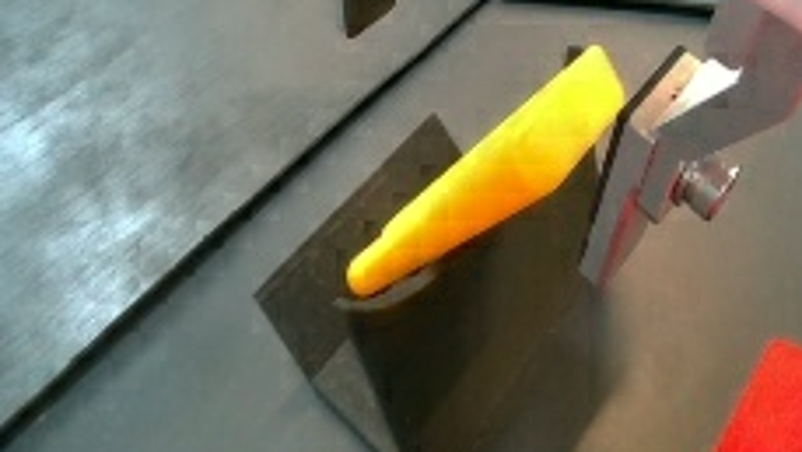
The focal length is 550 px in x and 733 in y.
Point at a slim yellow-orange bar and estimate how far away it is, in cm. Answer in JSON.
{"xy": [537, 148], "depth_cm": 12.9}
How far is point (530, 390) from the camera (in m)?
0.214
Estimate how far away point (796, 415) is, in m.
0.123
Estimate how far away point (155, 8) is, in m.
0.386
